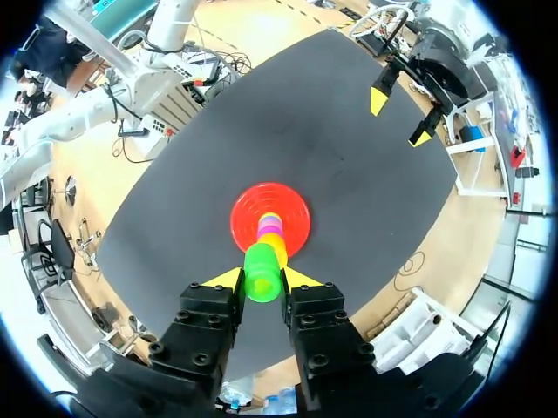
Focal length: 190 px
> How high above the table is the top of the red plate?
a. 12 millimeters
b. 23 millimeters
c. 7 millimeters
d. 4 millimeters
b
